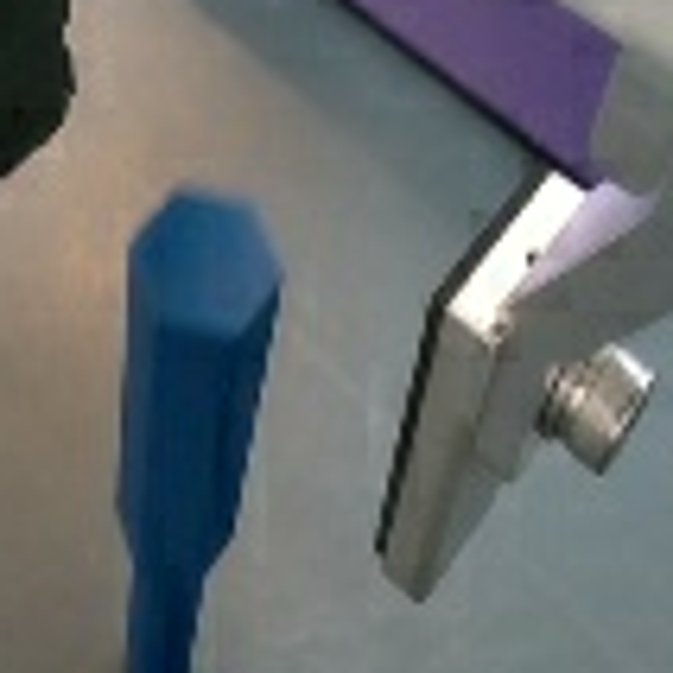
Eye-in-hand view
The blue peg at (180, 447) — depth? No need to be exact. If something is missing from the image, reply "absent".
6 inches.
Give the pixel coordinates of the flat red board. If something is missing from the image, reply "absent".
absent
